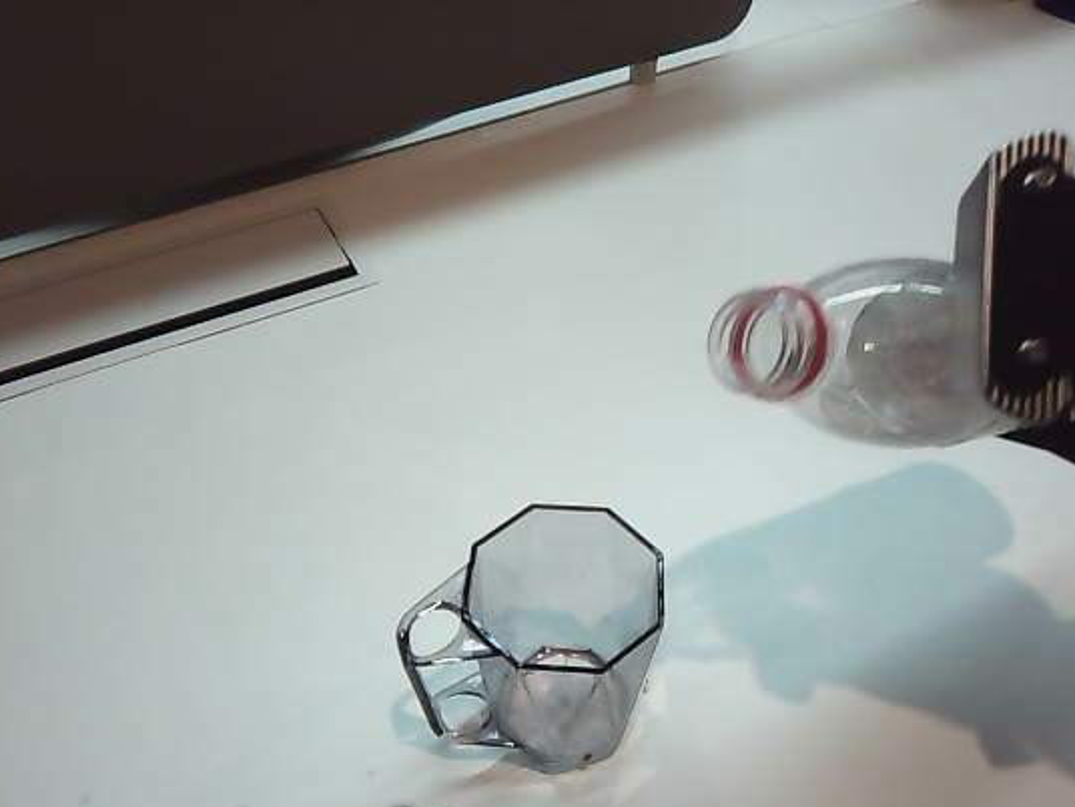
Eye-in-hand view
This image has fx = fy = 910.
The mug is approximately 89 mm in width.
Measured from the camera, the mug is 429 mm away.
